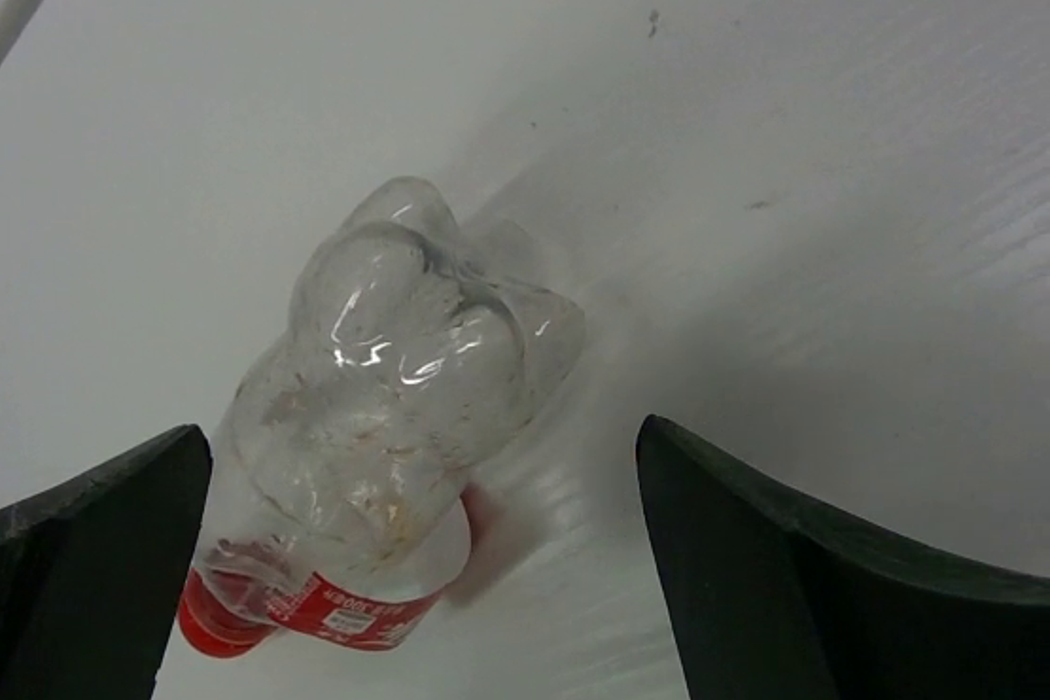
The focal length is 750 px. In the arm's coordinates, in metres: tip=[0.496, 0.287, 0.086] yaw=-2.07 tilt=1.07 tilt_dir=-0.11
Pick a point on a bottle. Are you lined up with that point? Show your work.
Bottle: pixel (413, 360)
Spot straight below the gripper: (430, 441)
Gap right in the image ≈ 0.002 m
Gap up in the image ≈ 0.016 m
Image right, in the arm's axes = (cos(yaw), sin(yaw)) = (cos(-2.07), sin(-2.07)) = (-0.479, -0.878)
Image up, in the arm's axes = (-sin(yaw), cos(yaw)) = (0.878, -0.479)
Move = gap right * image right + gap up * image up = 0.002 * (-0.479, -0.878) + 0.016 * (0.878, -0.479) = (0.013, -0.009) m
New position = tip + move = (0.496, 0.287) + (0.013, -0.009) = (0.509, 0.278) m
Distance to move = sqrt(0.013^2 + (-0.009)^2) = 0.016 m
Lined up (within 0.02 m)? 0.016 < 0.02, so yes
